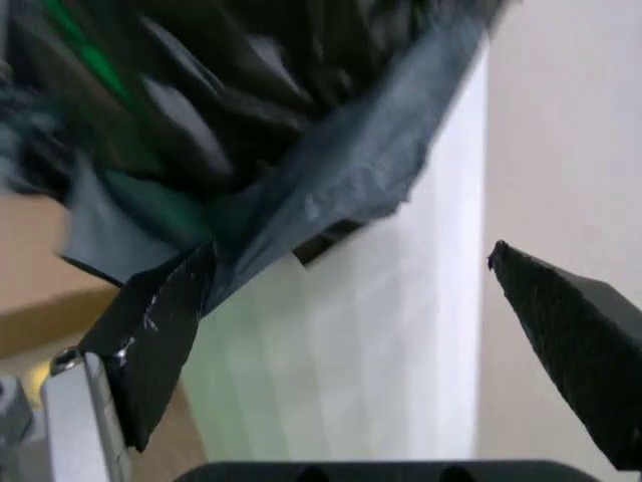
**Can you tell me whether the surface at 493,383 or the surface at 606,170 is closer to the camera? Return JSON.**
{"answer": "surface at 606,170"}

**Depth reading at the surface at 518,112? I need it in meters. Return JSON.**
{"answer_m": 0.340}

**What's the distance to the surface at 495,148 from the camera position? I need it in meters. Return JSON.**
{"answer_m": 0.353}

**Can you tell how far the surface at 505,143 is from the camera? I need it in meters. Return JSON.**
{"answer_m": 0.348}

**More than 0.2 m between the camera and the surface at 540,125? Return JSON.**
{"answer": true}

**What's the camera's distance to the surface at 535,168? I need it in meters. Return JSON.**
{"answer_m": 0.335}

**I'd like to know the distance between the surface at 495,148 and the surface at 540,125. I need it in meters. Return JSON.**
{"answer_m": 0.044}

